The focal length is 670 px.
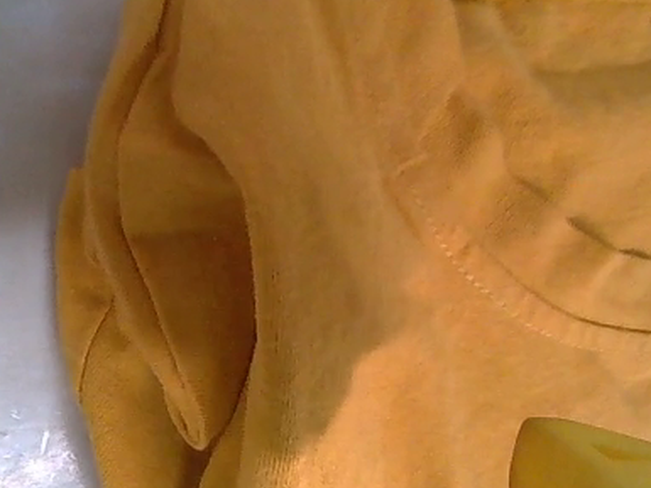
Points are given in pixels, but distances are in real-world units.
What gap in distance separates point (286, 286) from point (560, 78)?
0.310 feet

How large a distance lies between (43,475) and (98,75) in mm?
72

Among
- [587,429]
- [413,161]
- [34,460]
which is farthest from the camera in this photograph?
[413,161]

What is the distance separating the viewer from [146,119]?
0.10m

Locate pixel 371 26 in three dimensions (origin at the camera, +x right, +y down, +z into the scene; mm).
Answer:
(8, -38, 117)

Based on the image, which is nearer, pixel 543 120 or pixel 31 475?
pixel 31 475

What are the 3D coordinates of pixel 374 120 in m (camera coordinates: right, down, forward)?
(0.009, -0.022, 0.122)

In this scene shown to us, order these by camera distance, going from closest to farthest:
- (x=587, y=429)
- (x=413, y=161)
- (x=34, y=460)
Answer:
(x=587, y=429), (x=34, y=460), (x=413, y=161)

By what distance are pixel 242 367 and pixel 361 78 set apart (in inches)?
2.11

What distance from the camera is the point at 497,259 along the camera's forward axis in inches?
6.18

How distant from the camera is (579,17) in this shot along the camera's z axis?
0.511 ft

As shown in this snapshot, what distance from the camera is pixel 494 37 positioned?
0.14 m

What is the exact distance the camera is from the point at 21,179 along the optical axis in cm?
10.2

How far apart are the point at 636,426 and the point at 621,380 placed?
0.02 metres

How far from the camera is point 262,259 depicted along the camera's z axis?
0.323 feet

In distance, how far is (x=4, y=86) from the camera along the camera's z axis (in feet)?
0.32

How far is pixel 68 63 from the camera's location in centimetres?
10.3

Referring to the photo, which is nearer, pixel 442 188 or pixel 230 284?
pixel 230 284

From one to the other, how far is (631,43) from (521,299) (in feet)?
0.22

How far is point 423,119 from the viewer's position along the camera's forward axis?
0.13 meters

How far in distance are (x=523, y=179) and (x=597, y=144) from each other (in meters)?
0.02

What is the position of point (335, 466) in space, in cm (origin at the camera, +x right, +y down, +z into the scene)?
(0.1, 3.4, 10.4)

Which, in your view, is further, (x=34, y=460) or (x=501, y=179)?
(x=501, y=179)
